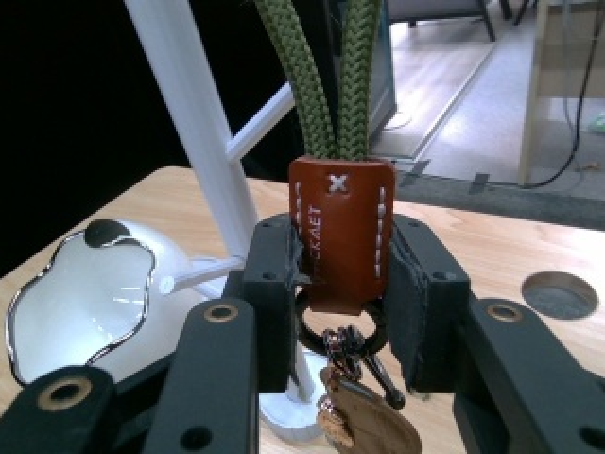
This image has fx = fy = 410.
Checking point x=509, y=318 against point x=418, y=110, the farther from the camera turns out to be point x=418, y=110.
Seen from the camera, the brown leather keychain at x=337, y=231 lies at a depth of 9 centimeters.
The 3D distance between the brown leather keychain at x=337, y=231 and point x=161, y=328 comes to 20 centimeters.
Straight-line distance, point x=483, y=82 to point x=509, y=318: 243 centimeters.
